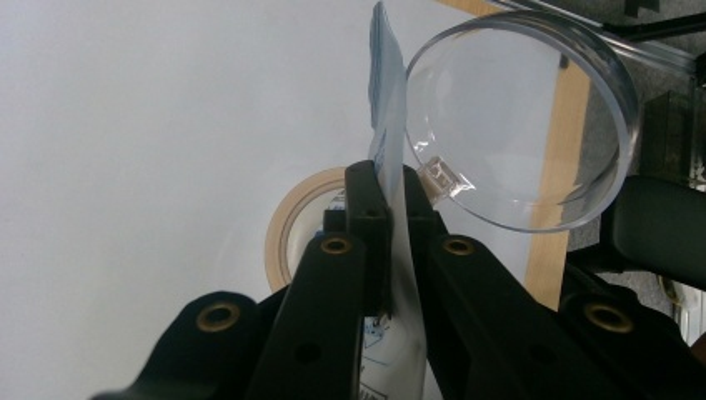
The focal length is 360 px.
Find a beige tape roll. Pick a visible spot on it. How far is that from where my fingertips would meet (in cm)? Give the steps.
Where the fingertips would meet: pixel (385, 206), depth ≈ 11.2 cm
Beige tape roll: pixel (297, 215), depth ≈ 16.5 cm
Ahead = object depth - fingertip depth = 16.5 - 11.2 = 5.3 cm
Right of the fingertips ≈ -3.5 cm
Down from the fingertips ≈ 0.5 cm
Straight-line distance = √(ahead² + right² + down²) = √(5.3² + (-3.5)² + 0.5²) = 6.4 cm
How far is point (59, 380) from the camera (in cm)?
21.4
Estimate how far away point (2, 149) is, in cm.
23.4
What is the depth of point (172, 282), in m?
0.234
